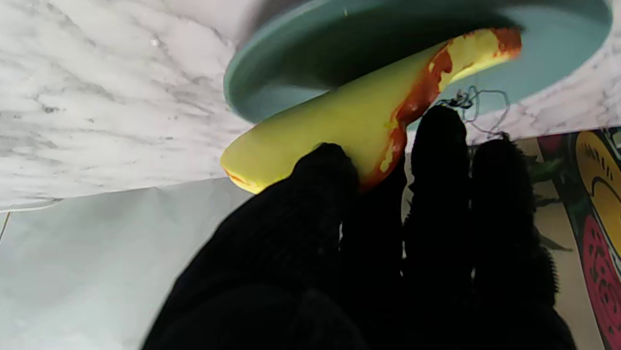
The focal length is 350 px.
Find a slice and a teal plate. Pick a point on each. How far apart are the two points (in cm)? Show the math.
Slice: at (358, 117), depth ~ 11.5 cm
Teal plate: at (401, 10), depth ~ 12.6 cm
Gap in the image plane ~ 4.2 cm
Depth gap = 12.6 - 11.5 = 1.1 cm
Total distance = sqrt(gap in the image plane**2 + depth gap**2) = sqrt(4.2**2 + 1.1**2) = 4.3 cm
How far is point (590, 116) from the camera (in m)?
0.397
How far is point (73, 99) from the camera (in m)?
0.192
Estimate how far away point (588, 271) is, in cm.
65.7
